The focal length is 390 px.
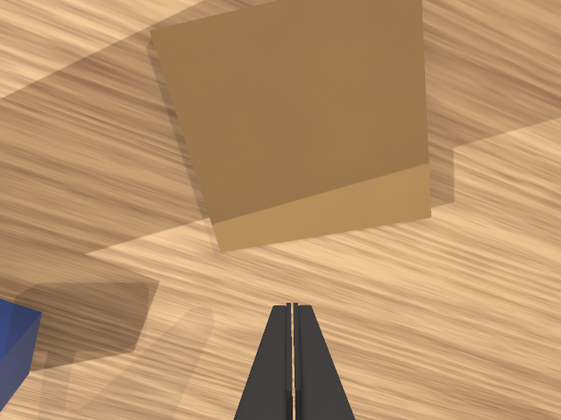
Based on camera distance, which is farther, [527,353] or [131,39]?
[527,353]

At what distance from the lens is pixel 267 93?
16.2cm

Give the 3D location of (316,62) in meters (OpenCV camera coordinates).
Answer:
(0.015, -0.059, 0.156)

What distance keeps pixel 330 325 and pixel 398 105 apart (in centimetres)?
13.1

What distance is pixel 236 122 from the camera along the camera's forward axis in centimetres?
16.7

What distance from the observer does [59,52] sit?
0.165 m

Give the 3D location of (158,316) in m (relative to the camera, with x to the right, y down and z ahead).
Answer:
(-0.071, 0.062, 0.227)

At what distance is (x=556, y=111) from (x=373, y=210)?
0.089 m

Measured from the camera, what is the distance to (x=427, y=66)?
0.164 metres

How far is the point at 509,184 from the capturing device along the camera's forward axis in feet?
0.610

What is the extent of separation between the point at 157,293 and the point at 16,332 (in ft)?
0.250

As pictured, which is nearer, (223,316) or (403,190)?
(403,190)

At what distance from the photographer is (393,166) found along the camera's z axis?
0.174 m

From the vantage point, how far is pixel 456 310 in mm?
220

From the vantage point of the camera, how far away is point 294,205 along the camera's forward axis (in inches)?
7.24

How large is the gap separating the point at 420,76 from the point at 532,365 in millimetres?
195

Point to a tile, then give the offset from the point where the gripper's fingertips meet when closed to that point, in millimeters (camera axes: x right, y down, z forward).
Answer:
(302, 116), offset (6, -73, 47)

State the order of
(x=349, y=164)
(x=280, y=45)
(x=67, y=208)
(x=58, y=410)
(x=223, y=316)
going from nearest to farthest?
(x=280, y=45)
(x=349, y=164)
(x=67, y=208)
(x=223, y=316)
(x=58, y=410)
